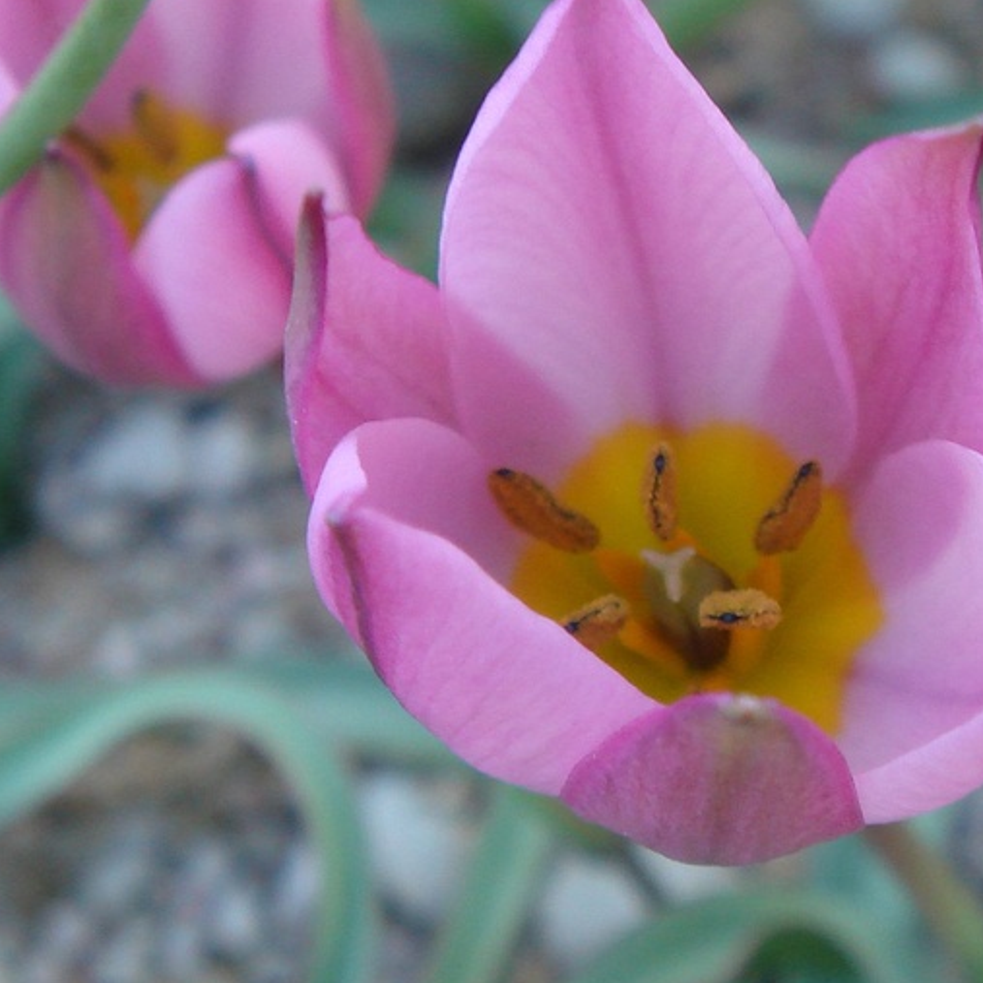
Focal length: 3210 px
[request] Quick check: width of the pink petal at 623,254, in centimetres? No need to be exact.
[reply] 2
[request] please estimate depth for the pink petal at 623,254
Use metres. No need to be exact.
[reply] 0.17
